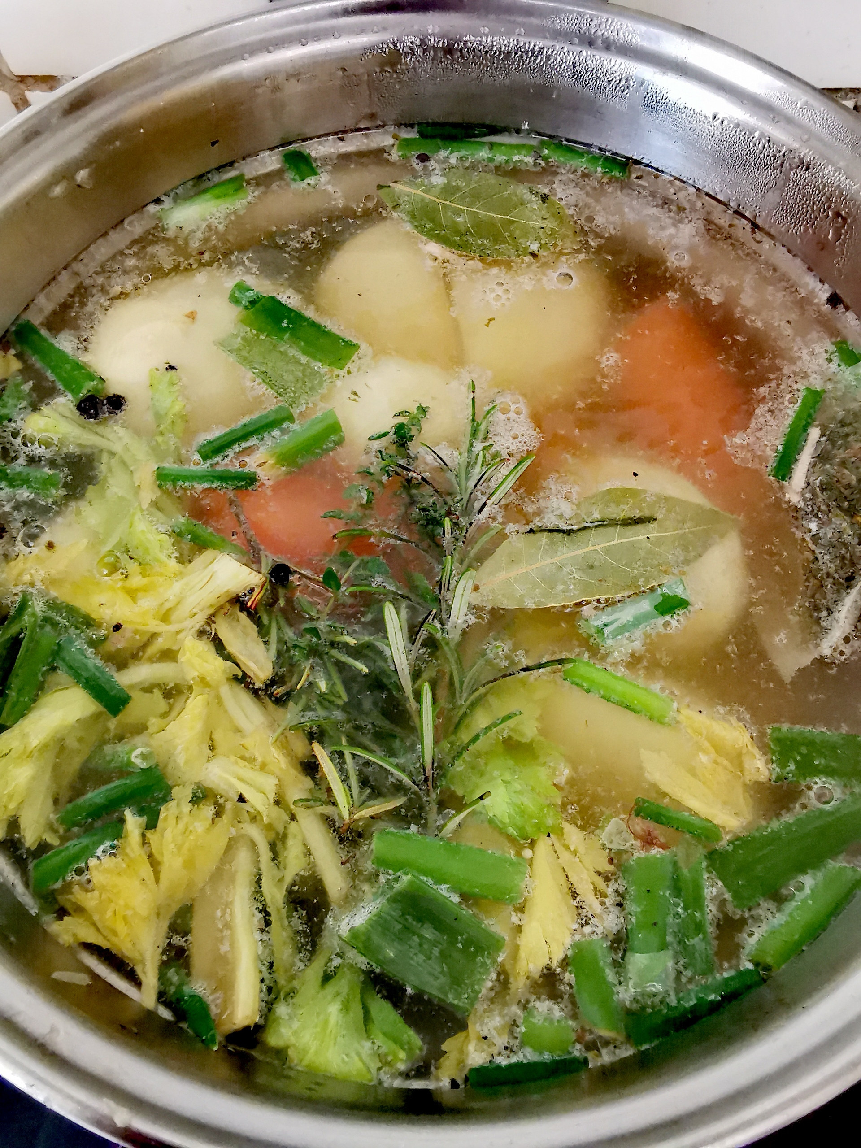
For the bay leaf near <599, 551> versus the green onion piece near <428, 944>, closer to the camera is the green onion piece.
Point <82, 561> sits 12 inches from the camera.
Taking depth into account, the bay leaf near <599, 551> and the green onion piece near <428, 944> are 5 inches apart.
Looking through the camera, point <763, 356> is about 13 inches away.
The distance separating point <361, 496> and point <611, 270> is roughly 5 inches.
